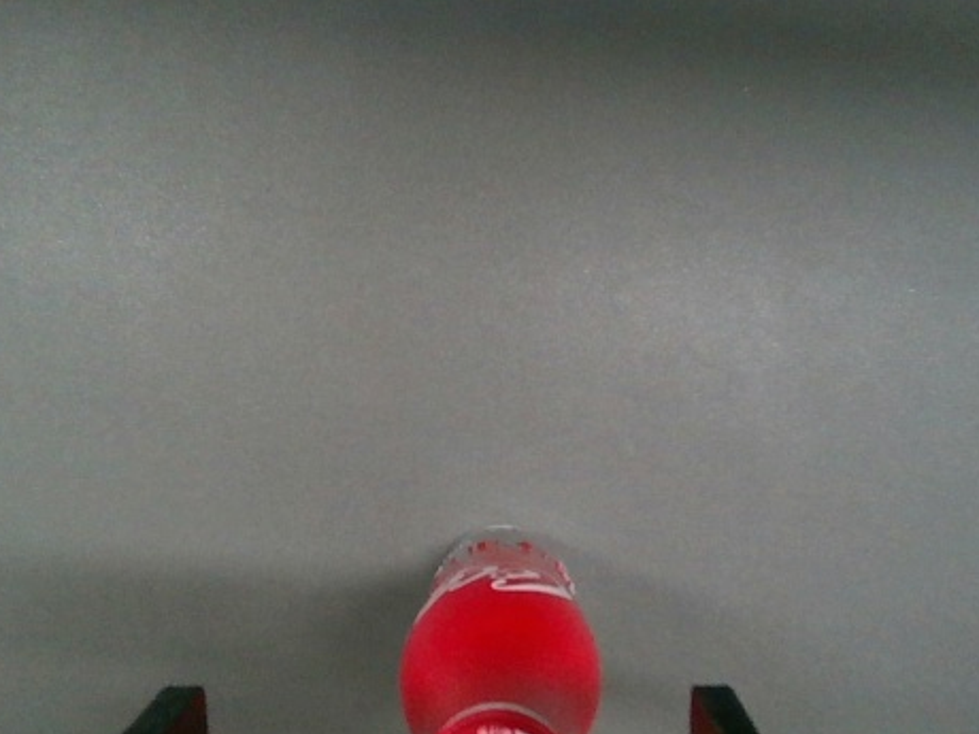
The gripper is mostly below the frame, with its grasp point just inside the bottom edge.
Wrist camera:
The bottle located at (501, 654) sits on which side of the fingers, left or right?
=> right
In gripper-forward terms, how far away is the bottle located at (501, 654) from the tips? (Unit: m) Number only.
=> 0.020
